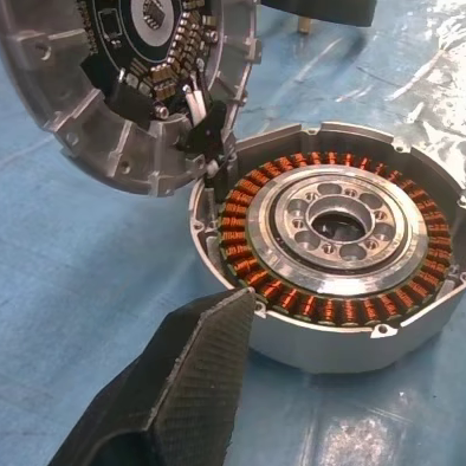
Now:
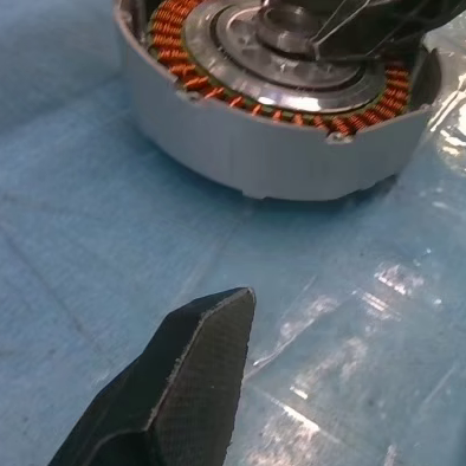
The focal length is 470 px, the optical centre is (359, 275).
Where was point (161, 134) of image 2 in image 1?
hidden
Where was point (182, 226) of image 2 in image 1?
[275, 408]
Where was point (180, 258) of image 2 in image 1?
[282, 442]
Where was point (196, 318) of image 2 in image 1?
on the gripper
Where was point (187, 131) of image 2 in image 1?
[269, 337]
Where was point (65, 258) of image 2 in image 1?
out of view
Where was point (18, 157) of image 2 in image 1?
hidden
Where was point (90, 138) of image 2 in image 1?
hidden
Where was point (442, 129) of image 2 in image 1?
hidden
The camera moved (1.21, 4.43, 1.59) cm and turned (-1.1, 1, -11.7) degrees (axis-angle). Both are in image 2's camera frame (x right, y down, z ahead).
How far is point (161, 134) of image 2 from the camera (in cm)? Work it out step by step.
Same point in image 1: hidden, so can't triangulate
Depth ≈ 11.9 cm
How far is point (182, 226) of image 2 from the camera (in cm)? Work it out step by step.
Same point in image 1: (275, 408)
Lens distortion: small
Without the rotation = (275, 408) rotated by (1.1, -1, 11.7) degrees = (243, 378)
Parallax in y = 378 - 226 = 152 px
Pixels from centre = 378 - 275 = 103 px
Depth = (focal length * move down - pixels from centre * move ahead) / parallax = (470 * 4.43 - 103 * 1.59) / 152 = (2082.1 - 163.77) / 152 = 1918.33 / 152 = 12.6 cm
